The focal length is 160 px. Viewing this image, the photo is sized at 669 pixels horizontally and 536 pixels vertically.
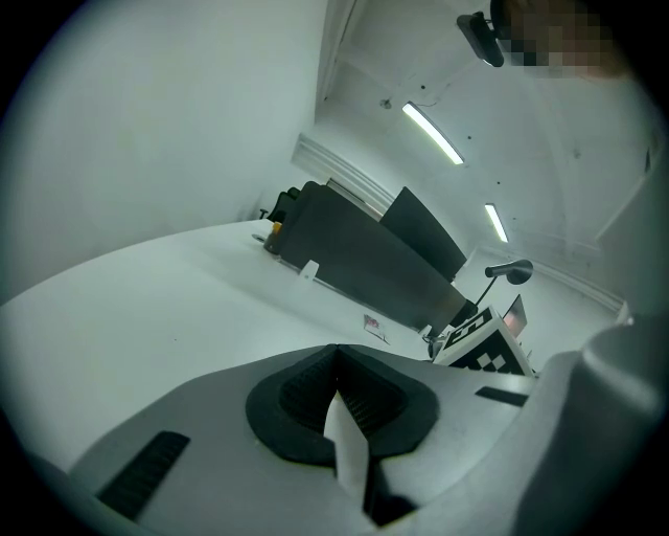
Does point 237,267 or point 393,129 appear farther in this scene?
point 393,129

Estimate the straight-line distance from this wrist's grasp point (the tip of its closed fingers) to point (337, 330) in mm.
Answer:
222

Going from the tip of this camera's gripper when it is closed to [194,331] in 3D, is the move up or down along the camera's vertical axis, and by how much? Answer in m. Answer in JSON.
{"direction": "down", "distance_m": 0.020}

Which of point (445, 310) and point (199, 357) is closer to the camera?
point (199, 357)

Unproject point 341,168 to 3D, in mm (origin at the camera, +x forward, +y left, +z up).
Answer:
(2820, -106, 1926)

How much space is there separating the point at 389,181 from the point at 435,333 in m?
3.25

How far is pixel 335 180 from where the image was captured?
3161 millimetres

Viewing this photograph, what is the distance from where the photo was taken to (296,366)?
2.93 inches

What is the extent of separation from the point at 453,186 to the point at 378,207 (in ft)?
6.13

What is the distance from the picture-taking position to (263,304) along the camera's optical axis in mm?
254

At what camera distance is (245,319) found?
0.652 feet

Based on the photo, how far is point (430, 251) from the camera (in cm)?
69.9

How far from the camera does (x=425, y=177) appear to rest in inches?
120.29

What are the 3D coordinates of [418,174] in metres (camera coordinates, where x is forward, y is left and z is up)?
(3.027, -1.862, 2.059)

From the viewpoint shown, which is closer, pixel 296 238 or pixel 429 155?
pixel 296 238

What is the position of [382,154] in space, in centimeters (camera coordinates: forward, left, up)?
(285.1, -97.0, 234.3)

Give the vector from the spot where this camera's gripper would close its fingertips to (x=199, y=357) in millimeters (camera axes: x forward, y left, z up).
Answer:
(4, 144, -38)

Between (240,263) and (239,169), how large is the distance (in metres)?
1.67

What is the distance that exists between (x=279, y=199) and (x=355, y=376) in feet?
8.72

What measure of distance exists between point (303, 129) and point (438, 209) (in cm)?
340.8

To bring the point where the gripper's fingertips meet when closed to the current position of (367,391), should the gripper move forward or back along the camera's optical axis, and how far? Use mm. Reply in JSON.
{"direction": "back", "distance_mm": 39}

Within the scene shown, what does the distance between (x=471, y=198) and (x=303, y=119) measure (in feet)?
12.63

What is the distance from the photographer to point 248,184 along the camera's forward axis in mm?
1761

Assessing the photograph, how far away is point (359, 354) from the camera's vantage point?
0.09 metres

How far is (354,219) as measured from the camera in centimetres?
43.2

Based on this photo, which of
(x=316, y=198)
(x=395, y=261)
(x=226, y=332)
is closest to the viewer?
(x=226, y=332)

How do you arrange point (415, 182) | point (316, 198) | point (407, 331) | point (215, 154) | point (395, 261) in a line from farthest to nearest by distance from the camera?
1. point (415, 182)
2. point (215, 154)
3. point (407, 331)
4. point (395, 261)
5. point (316, 198)
